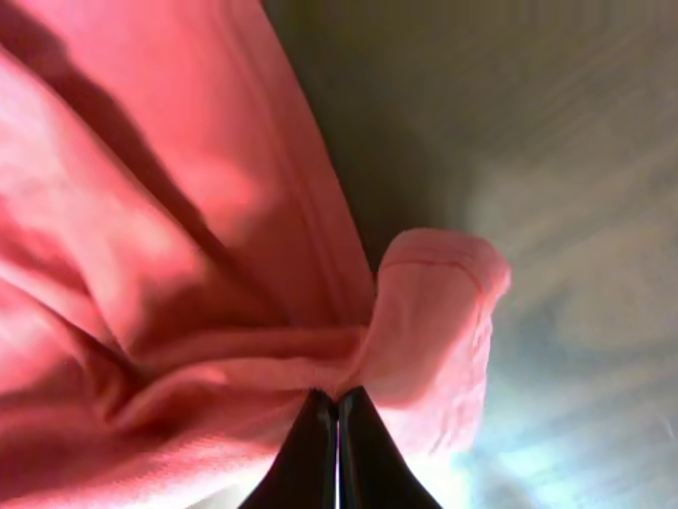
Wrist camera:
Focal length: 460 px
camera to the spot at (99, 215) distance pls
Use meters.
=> Approximately 0.182 m.
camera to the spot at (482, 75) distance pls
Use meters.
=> Approximately 0.173 m.
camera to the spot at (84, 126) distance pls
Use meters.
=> Approximately 0.178 m.
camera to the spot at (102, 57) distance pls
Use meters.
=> Approximately 0.176 m.
